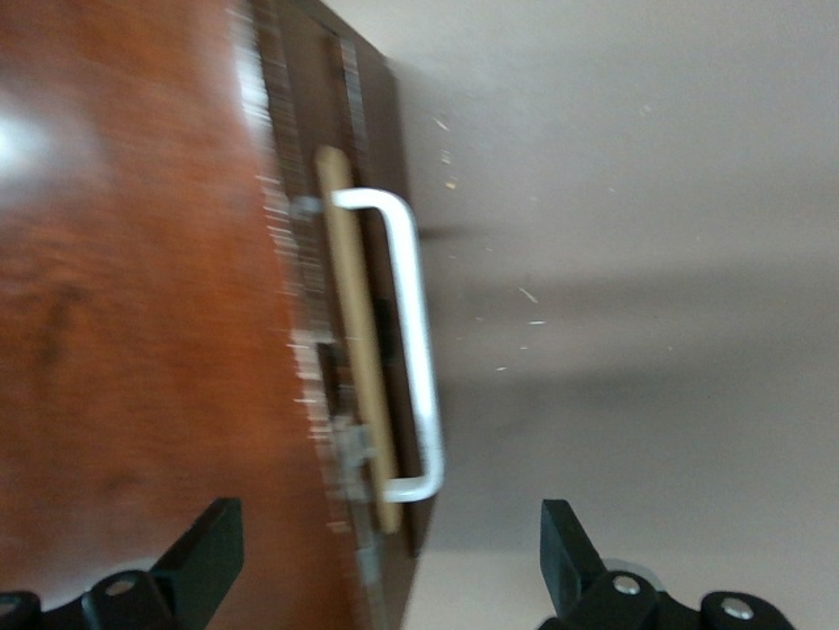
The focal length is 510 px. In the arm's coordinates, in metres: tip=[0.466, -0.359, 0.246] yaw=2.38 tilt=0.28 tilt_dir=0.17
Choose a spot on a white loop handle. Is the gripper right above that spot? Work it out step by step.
White loop handle: at (413, 341)
Where the gripper would land: (433, 390)
Gap right in the image ≈ -0.010 m
Gap up in the image ≈ 0.025 m
Image right, in the arm's axes = (cos(yaw), sin(yaw)) = (cos(2.38), sin(2.38)) = (-0.724, 0.690)
Image up, in the arm's axes = (-sin(yaw), cos(yaw)) = (-0.690, -0.724)
Move = gap right * image right + gap up * image up = -0.010 * (-0.724, 0.690) + 0.025 * (-0.690, -0.724) = (-0.010, -0.025) m
Goal = tip + move = (0.466, -0.359) + (-0.010, -0.025) = (0.456, -0.384) m
Distance to move = sqrt((-0.010)^2 + (-0.025)^2) = 0.027 m
Lined up (within 0.02 m)? 0.027 >= 0.02, so no
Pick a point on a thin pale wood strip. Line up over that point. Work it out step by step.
Thin pale wood strip: at (354, 328)
Where the gripper would land: (433, 390)
Gap right in the image ≈ -0.037 m
Gap up in the image ≈ 0.032 m
Image right, in the arm's axes = (cos(yaw), sin(yaw)) = (cos(2.38), sin(2.38)) = (-0.724, 0.690)
Image up, in the arm's axes = (-sin(yaw), cos(yaw)) = (-0.690, -0.724)
Move = gap right * image right + gap up * image up = -0.037 * (-0.724, 0.690) + 0.032 * (-0.690, -0.724) = (0.005, -0.049) m
Goal = tip + move = (0.466, -0.359) + (0.005, -0.049) = (0.471, -0.408) m
Distance to move = sqrt(0.005^2 + (-0.049)^2) = 0.049 m
Lined up before the move (within 0.02 m)? 0.049 >= 0.02, so no
